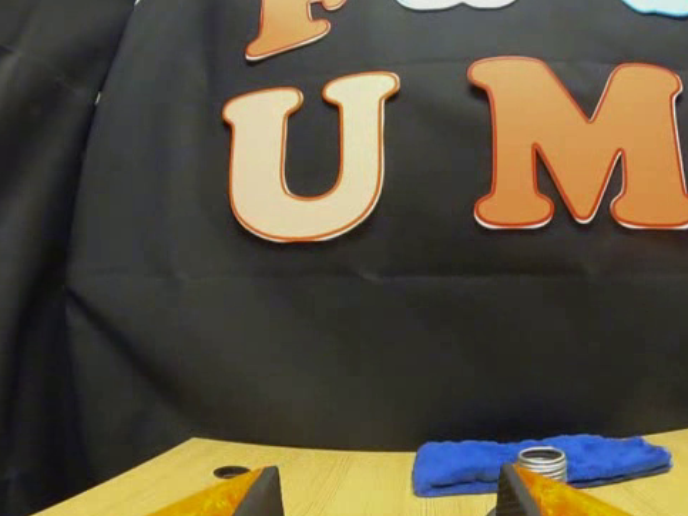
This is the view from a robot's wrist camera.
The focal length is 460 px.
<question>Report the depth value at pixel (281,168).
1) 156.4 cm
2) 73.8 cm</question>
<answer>2</answer>
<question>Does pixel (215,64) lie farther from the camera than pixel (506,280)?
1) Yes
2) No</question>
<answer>1</answer>
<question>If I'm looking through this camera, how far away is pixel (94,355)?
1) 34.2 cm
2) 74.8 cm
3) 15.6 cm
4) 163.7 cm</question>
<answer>2</answer>
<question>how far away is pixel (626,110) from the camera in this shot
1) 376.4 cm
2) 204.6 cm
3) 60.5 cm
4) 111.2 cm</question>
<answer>3</answer>
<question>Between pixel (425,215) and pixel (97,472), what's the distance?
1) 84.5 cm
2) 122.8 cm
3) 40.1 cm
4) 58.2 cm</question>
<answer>1</answer>
